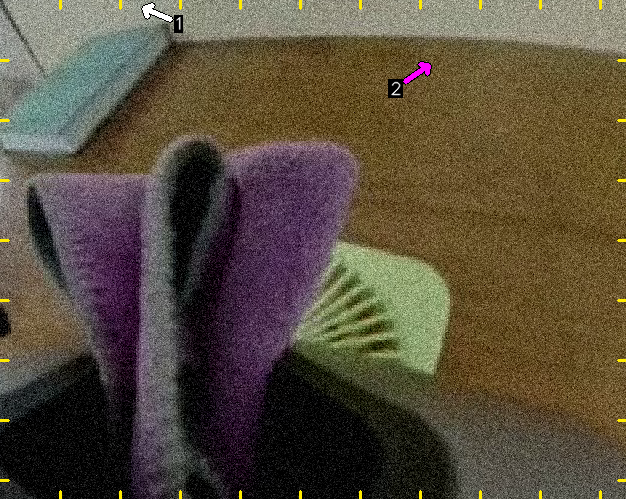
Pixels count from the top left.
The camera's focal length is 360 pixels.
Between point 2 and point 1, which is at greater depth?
point 1
